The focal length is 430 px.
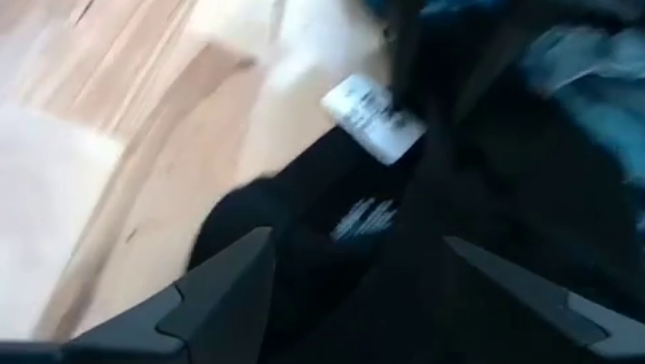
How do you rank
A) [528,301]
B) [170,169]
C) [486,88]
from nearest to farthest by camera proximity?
[528,301], [170,169], [486,88]

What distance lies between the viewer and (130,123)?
0.17 meters

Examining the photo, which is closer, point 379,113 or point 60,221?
point 60,221

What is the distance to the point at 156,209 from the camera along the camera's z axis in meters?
0.16

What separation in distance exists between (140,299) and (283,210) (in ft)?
0.20

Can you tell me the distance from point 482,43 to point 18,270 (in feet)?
0.67

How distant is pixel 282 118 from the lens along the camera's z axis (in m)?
0.21

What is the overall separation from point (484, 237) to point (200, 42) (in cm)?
15.6

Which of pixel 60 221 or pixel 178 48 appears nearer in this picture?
pixel 60 221

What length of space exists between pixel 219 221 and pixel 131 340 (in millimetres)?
107

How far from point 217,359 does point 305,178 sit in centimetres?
12.6

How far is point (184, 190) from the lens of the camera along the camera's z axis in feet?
0.55

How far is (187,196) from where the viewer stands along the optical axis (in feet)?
0.55

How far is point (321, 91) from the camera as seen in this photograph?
0.23 m

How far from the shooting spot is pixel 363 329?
6.09 inches

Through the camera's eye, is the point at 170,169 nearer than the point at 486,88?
Yes

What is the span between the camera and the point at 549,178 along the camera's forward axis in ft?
0.66

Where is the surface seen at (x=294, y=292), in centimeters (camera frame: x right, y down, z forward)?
(-1.0, 3.9, 15.4)

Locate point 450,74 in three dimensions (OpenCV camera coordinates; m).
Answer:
(0.062, -0.052, 0.213)

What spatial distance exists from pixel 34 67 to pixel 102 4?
0.05 meters

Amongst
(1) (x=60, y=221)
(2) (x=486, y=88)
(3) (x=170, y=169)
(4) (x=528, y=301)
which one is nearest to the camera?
(4) (x=528, y=301)

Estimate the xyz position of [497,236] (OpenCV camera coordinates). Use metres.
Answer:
(0.073, 0.023, 0.183)

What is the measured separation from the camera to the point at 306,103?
0.22 meters
